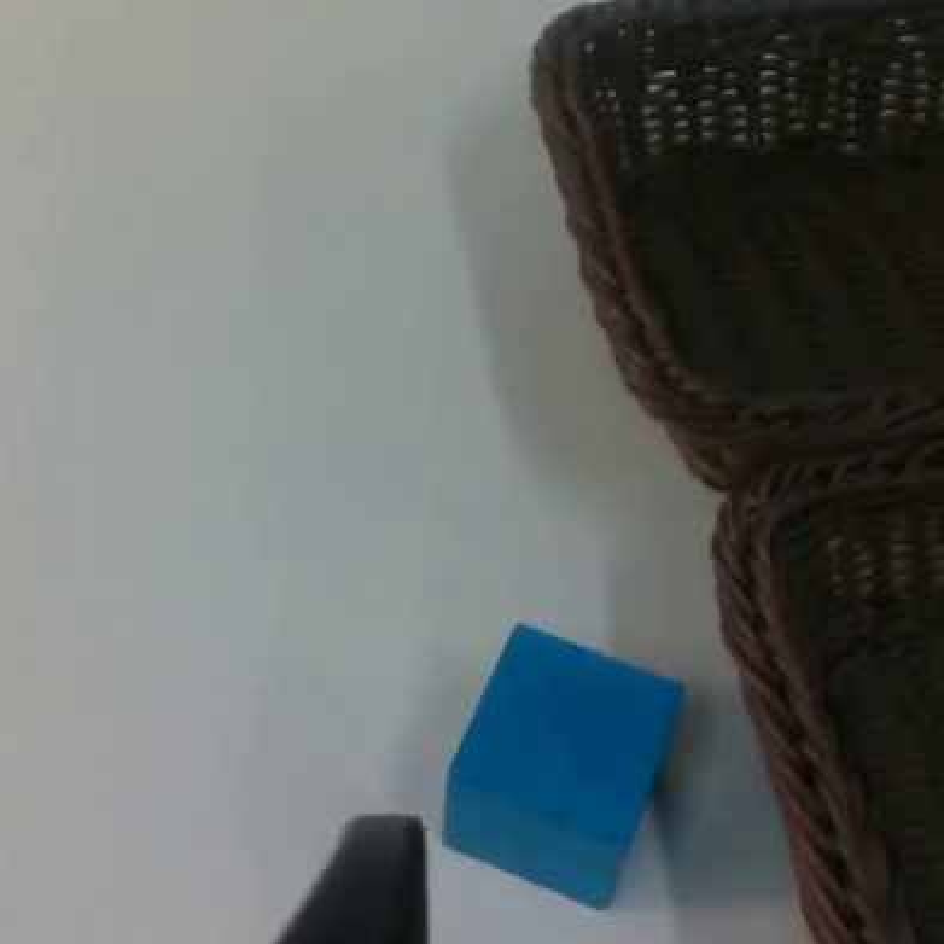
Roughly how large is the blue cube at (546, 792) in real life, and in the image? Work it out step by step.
True span: about 6.6 cm
Edges: (515, 875), (601, 652)
Span in pixels = sqrt((601 - 515)^2 + (875 - 652)^2) = 239 px
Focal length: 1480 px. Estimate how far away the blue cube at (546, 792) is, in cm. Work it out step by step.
Depth = focal length * true span / span in pixels = 1480 * 6.6 / 239 = 40.9 cm
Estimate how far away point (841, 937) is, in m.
0.345
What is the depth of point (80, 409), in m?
0.492
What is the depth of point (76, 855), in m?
0.408
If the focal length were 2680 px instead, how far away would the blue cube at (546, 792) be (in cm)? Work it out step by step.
Depth = focal length * true span / span in pixels = 2680 * 6.6 / 239 = 74.0 cm
